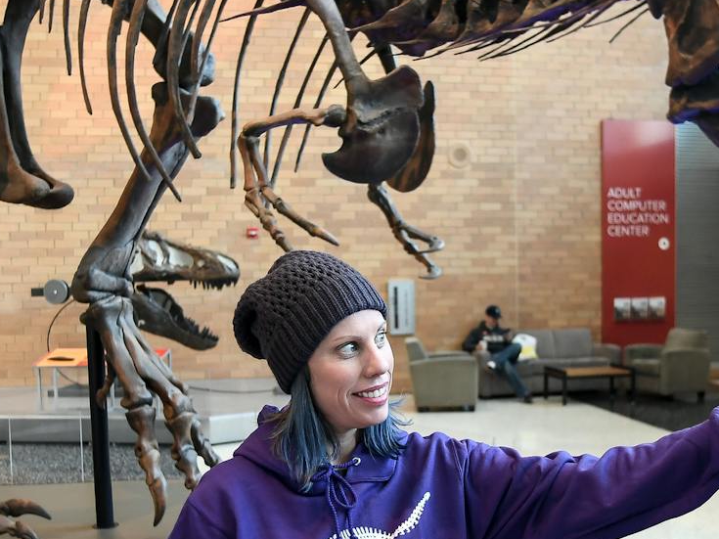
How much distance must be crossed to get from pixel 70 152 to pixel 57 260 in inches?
44.1

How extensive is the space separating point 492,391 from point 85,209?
4.70 m

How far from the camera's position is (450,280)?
36.3ft

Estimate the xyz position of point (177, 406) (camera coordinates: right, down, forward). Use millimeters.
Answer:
(-684, 521, 3793)

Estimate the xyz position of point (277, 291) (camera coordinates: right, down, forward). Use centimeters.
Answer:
(-12, 3, 151)

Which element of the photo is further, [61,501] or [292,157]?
[292,157]

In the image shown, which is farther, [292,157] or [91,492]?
[292,157]

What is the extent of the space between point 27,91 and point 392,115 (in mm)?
8201

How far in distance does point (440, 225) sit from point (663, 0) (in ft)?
27.5

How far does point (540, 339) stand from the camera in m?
11.2

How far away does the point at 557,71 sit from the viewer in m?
11.3

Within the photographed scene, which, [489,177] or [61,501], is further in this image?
[489,177]

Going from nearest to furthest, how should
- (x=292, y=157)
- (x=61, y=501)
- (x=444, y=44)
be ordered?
(x=444, y=44) < (x=61, y=501) < (x=292, y=157)

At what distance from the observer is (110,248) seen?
4.07 m

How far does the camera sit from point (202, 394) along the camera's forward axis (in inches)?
332

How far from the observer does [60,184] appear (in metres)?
4.29

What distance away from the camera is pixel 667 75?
274 centimetres

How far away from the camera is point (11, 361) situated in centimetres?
1028

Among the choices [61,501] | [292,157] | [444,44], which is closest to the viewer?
[444,44]

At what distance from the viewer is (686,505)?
1.43m

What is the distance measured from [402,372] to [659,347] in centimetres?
301

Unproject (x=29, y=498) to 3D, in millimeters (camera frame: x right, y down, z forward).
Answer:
(-1752, 1227, 5433)

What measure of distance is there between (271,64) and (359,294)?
9.51m
